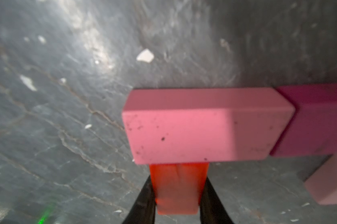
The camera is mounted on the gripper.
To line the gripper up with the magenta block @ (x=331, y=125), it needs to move 5.9 cm right.
